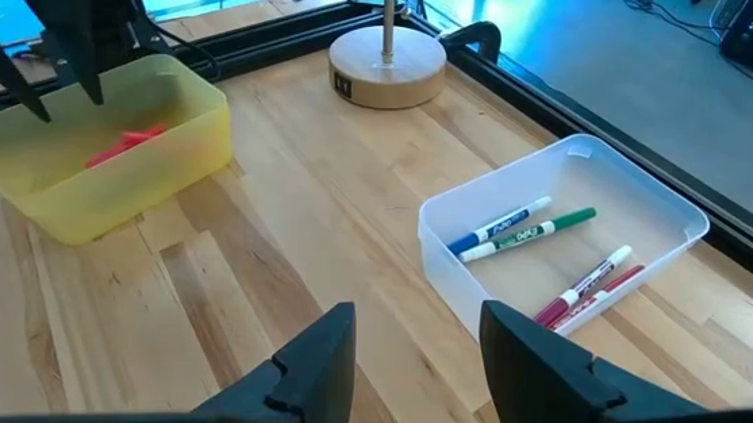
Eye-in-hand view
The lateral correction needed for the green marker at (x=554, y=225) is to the right.
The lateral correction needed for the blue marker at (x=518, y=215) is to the right.
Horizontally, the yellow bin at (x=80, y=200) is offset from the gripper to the left.
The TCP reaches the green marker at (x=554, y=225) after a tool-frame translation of 138 millimeters right, 62 millimeters down and 262 millimeters forward.
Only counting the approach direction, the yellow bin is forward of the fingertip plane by 234 millimeters.
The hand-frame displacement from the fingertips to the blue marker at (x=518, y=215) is 108 millimeters right, 56 millimeters down and 271 millimeters forward.
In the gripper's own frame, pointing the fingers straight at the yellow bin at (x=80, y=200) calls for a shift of 249 millimeters left and 33 millimeters down.
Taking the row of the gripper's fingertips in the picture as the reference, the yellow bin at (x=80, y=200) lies above it.
